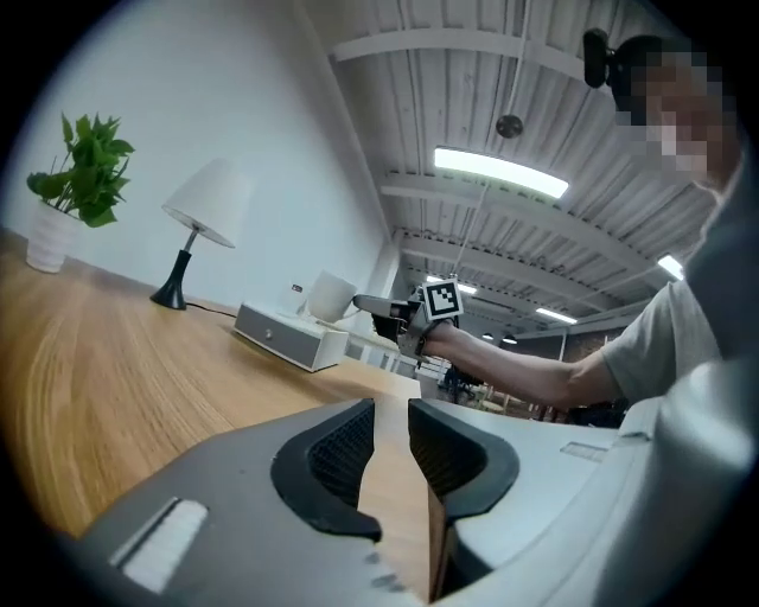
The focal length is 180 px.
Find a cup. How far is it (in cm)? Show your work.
Position in the image: (330, 294)
Edge pixels: (319, 319), (340, 277)
Apparent size = sqrt((340 - 319)**2 + (319 - 277)**2) = 47 px
Physical size ~ 8.3 cm
Depth = focal length * physical size / apparent size = 180 * 8.3 / 47 = 31.8 cm
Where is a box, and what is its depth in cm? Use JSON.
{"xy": [289, 339], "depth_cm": 32.7}
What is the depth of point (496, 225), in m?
2.329
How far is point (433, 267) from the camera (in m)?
4.041
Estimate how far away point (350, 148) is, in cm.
155.4
